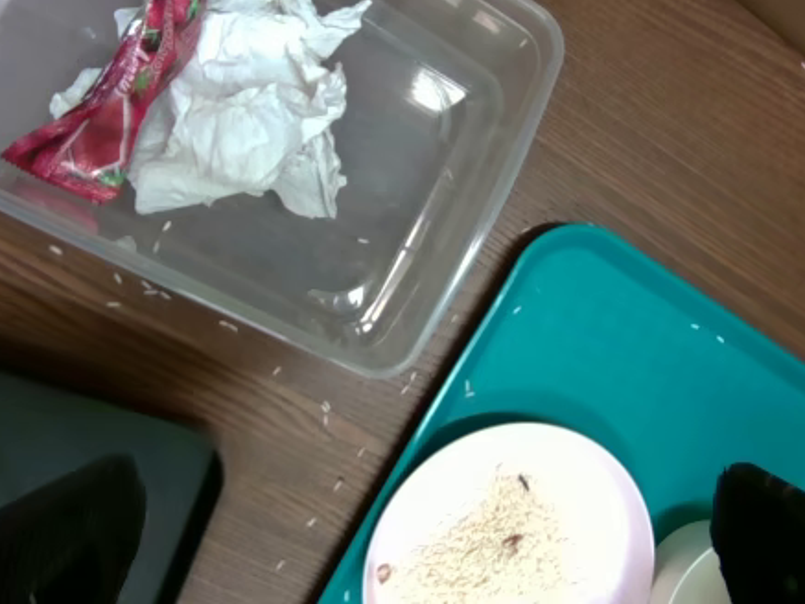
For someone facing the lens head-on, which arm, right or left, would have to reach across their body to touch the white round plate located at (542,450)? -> Right
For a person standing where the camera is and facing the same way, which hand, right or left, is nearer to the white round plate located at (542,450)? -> Right
